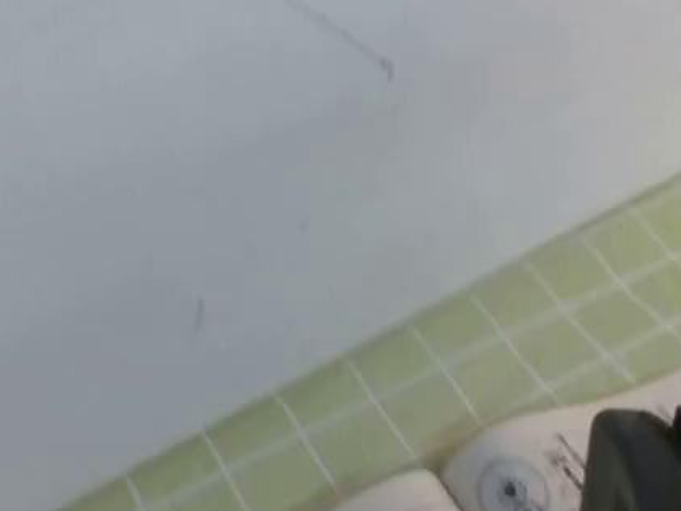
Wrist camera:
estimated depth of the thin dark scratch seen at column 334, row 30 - 42.3 centimeters
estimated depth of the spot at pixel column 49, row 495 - 53.7 centimeters
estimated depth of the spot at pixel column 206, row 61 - 38.9 centimeters
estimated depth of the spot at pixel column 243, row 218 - 47.6 centimeters
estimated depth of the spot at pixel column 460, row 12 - 46.9 centimeters
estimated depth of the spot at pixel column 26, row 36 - 32.9 centimeters
